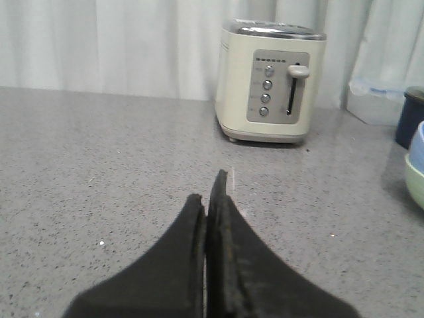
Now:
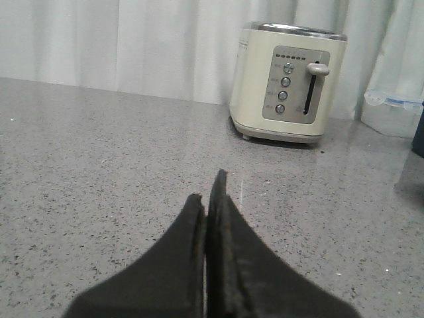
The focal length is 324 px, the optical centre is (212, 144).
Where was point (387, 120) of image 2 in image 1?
[371, 109]
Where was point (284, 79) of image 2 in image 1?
[266, 82]
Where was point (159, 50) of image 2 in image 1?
[141, 49]
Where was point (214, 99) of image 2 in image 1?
[200, 95]
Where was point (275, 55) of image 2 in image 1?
[255, 59]
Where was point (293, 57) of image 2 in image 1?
[273, 60]
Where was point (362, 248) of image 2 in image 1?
[343, 259]
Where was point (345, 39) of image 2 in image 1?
[324, 38]
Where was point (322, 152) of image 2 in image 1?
[307, 150]
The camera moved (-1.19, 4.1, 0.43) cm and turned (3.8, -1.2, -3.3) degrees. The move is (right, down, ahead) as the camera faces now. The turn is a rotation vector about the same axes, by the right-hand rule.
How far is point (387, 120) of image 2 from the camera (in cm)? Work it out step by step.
Match in image 1: (371, 109)
Lens distortion: small
Corrected for the turn = (371, 109) rotated by (-3.8, 1.2, 3.3) degrees = (380, 140)
Disparity in y = 140 − 120 = 20 px
Pixels from centre = 140 − 144 = -4 px
Depth = (focal length × move down − pixels from centre × move ahead) / disparity = (324 × 4.1 − (-4) × 0.43) / 20 = (1328.4 − (-1.72)) / 20 = 1330.12 / 20 = 66.5 cm
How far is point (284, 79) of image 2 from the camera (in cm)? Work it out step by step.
Match in image 1: (266, 82)
Lens distortion: small
Corrected for the turn = (266, 82) rotated by (-3.8, 1.2, 3.3) degrees = (275, 107)
Disparity in y = 107 − 79 = 28 px
Pixels from centre = 107 − 144 = -37 px
Depth = (focal length × move down − pixels from centre × move ahead) / disparity = (324 × 4.1 − (-37) × 0.43) / 28 = (1328.4 − (-15.91)) / 28 = 1344.31 / 28 = 48.0 cm
